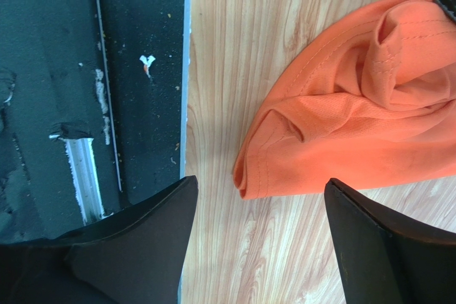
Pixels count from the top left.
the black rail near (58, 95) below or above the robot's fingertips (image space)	Above
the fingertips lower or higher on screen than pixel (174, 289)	Higher
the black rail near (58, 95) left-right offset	Left 0.09 metres
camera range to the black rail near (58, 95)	0.12 metres
